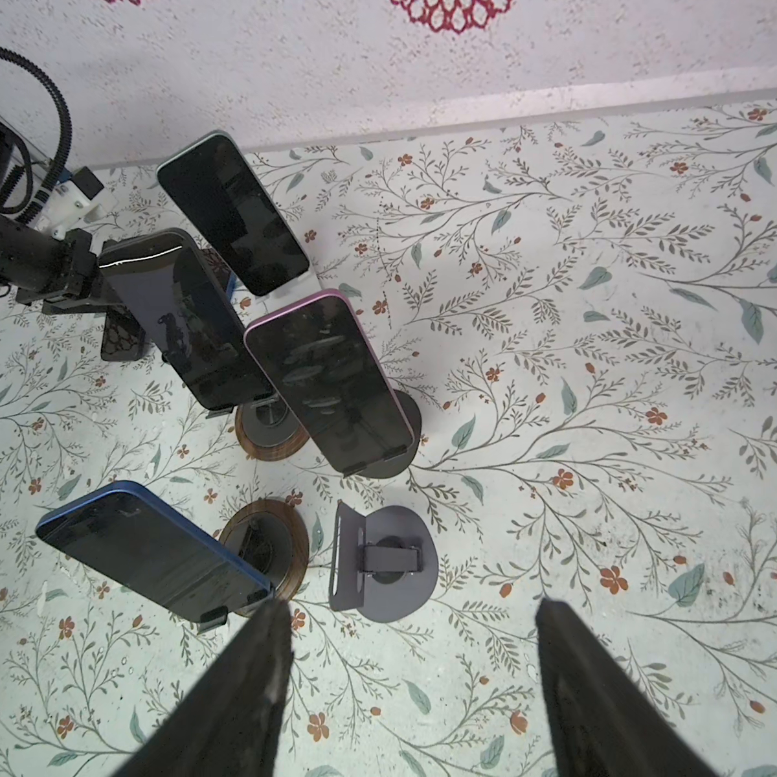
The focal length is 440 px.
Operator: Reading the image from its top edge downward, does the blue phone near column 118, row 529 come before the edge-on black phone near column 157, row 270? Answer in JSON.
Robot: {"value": "no"}
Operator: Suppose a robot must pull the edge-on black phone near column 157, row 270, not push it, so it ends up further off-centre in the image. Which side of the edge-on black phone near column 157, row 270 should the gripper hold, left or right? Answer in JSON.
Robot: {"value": "left"}
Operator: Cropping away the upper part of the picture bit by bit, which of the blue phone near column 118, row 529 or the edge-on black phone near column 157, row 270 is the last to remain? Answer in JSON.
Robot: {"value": "the blue phone"}
